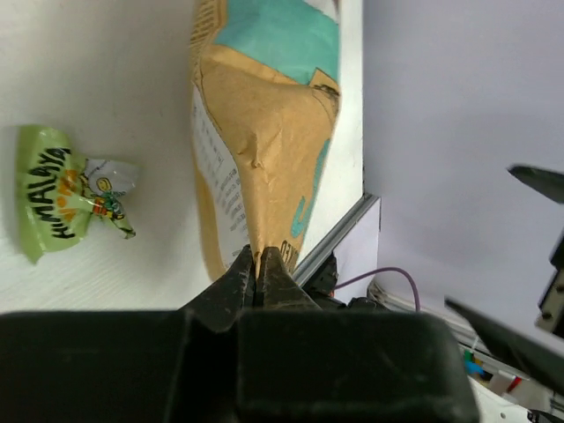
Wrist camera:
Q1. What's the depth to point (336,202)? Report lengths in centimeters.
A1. Roughly 57.9 cm from the viewpoint.

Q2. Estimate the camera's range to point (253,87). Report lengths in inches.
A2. Around 5.7 in.

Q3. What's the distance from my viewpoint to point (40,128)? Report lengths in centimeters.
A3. Maybe 20.2 cm.

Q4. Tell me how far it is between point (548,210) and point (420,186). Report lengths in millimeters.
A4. They're about 196 mm apart.

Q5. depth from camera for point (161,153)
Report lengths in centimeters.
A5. It's about 28.7 cm away.

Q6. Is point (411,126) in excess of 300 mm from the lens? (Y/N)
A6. Y

